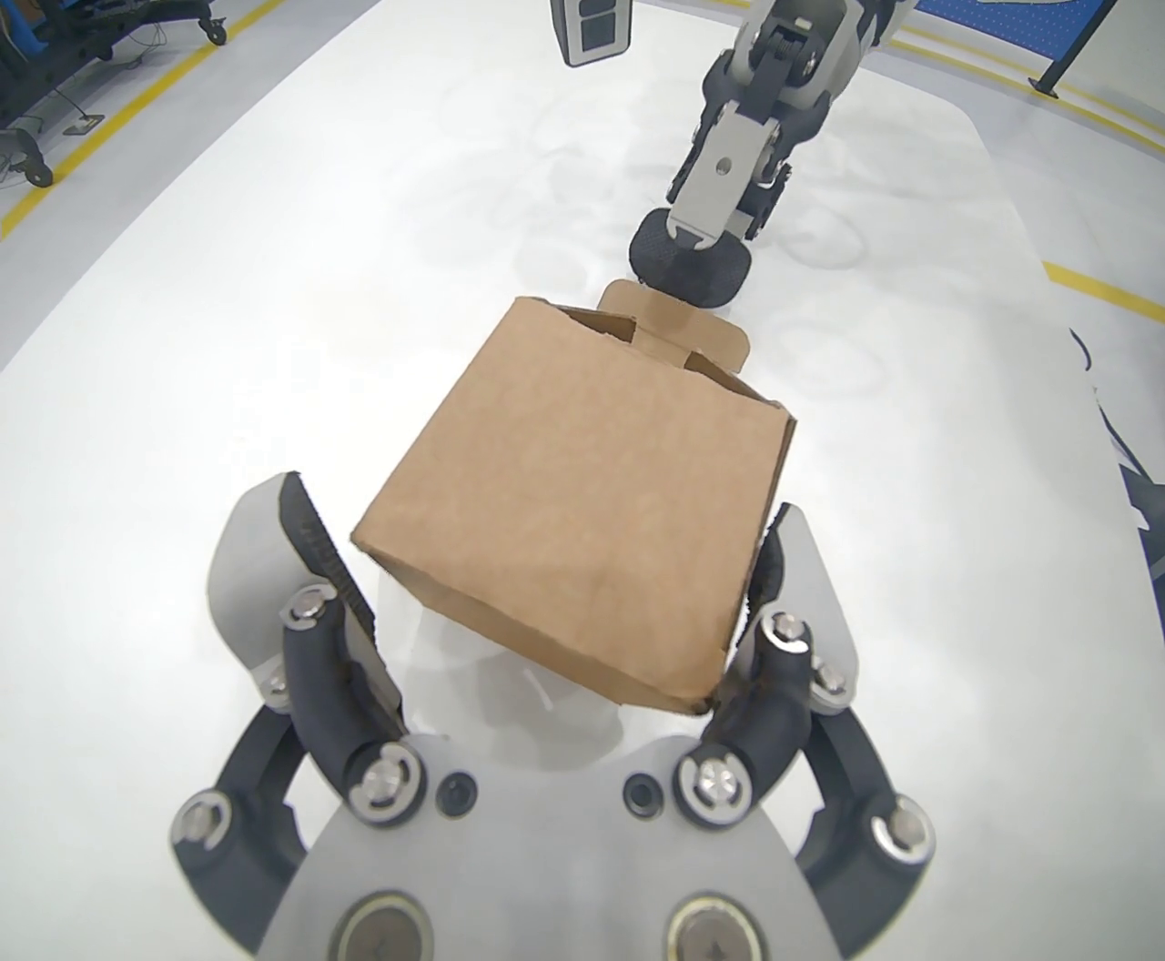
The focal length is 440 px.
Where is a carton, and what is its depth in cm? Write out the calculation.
Pixel: (582, 510)
Endpoints: (446, 399), (755, 554)
Size in pixels = sqrt((755 - 446)^2 + (554 - 399)^2) = 346 px
Real size ≈ 8.1 cm
Depth = focal length * real size / size in pixels = 440 * 8.1 / 346 = 10.3 cm
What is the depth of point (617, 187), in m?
0.277
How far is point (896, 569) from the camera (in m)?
0.185
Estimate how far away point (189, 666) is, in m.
0.145
